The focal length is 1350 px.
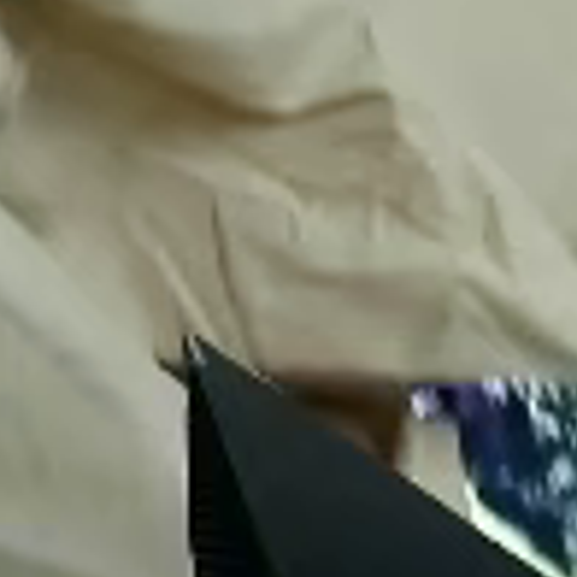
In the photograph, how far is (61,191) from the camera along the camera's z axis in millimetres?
430

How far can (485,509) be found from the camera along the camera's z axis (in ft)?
1.422

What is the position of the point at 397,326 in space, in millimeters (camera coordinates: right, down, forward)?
(33, 12, 433)

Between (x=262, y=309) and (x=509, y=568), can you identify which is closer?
(x=509, y=568)

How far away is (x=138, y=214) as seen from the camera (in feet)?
1.427

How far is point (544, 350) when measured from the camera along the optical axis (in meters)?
0.433

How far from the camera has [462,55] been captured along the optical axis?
47.5 cm

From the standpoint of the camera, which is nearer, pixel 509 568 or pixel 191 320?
pixel 509 568

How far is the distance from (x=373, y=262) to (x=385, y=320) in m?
0.019

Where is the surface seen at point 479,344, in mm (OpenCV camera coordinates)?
(58, 17, 432)

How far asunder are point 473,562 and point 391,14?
33.7 cm

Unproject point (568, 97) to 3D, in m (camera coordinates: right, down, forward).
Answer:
(0.094, -0.066, 0.479)

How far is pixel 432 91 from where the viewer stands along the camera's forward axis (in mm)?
468

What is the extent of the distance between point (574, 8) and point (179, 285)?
17.1 centimetres

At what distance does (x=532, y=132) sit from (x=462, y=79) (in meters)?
0.029

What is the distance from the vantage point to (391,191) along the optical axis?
438 mm

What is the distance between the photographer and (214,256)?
1.427 ft

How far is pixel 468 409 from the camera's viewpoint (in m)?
0.440

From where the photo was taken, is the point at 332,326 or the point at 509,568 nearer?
the point at 509,568

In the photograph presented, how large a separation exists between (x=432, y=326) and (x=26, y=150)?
139mm

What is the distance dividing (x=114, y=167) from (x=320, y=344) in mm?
87
